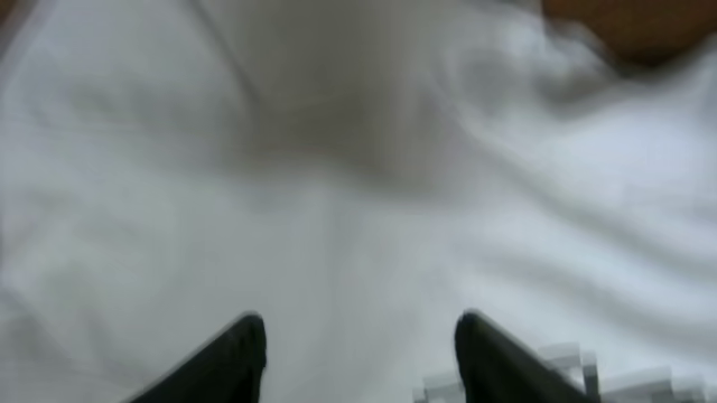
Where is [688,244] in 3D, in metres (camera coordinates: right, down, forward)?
(0.133, 0.018, 0.146)

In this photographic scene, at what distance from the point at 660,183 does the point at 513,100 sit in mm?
67

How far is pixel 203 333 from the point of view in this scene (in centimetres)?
16.3

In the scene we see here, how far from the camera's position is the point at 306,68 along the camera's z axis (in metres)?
0.143

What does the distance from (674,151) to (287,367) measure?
0.603 ft

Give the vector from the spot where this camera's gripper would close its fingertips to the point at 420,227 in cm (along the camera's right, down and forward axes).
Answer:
(2.6, -2.3, 5.5)

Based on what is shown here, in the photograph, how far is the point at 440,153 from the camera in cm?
14.5

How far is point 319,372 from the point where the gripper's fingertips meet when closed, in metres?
0.082

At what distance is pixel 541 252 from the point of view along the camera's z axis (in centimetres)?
14.9

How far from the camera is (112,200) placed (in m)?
0.155

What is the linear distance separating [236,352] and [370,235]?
0.083 meters

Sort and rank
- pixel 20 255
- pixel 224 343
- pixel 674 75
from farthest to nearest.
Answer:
pixel 20 255, pixel 674 75, pixel 224 343

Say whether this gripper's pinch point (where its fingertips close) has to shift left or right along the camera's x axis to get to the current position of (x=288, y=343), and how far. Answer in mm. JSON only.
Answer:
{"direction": "left", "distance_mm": 31}

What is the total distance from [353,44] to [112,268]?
0.141 metres

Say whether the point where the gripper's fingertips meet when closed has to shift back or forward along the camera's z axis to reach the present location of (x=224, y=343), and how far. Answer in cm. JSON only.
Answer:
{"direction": "back", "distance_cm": 2.1}

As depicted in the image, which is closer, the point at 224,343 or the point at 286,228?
the point at 224,343

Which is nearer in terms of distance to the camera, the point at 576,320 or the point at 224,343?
the point at 224,343

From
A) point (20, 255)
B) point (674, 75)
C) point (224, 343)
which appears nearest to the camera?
point (224, 343)

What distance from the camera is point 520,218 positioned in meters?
0.147

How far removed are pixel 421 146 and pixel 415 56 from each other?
0.113 feet

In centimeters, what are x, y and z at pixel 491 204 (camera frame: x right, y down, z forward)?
(5.3, 0.1, 14.7)

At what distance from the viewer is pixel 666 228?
14.5 centimetres

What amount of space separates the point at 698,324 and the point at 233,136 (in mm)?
209

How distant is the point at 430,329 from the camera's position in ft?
0.514

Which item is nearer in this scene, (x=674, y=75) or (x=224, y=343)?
(x=224, y=343)

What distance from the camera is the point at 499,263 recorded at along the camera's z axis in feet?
0.493

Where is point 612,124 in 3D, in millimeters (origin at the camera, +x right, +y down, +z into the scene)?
(98, -30, 140)
